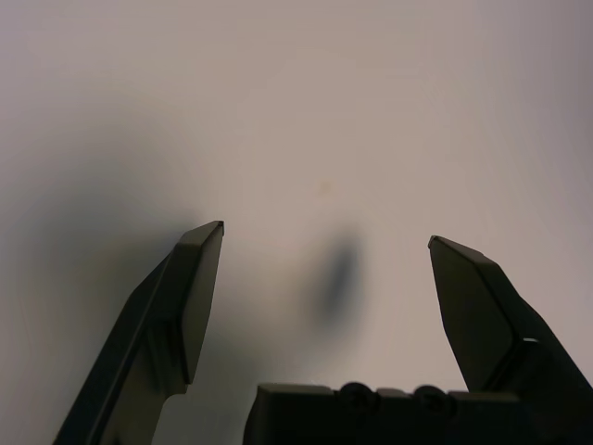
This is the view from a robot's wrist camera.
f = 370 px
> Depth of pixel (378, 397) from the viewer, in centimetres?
6.0cm
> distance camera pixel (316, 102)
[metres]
0.184m
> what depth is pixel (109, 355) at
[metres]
0.068m
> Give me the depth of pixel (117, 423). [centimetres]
6.1cm
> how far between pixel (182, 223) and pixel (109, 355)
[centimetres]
9.7cm
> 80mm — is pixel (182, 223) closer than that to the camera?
nope
